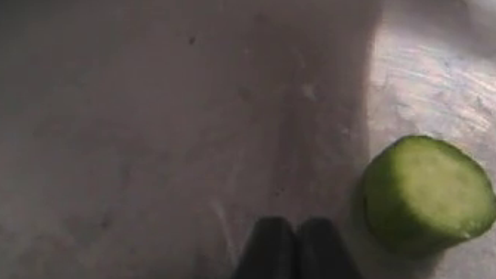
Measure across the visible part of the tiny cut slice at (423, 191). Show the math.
True span ≈ 2.1 cm
Opposite edges: (399, 140), (449, 247)
Span in the image = √((449 − 399)² + (247 − 140)²) = 118 px
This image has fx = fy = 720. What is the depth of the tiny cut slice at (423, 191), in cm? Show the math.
Distance from the camera = focal length × true span ÷ span in the image = 720 × 2.1 ÷ 118 = 12.8 cm
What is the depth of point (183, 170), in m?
0.127
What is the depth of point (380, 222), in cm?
13.1
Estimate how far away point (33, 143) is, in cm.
12.0
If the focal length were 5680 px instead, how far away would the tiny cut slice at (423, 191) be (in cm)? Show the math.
Distance from the camera = focal length × true span ÷ span in the image = 5680 × 2.1 ÷ 118 = 101.1 cm
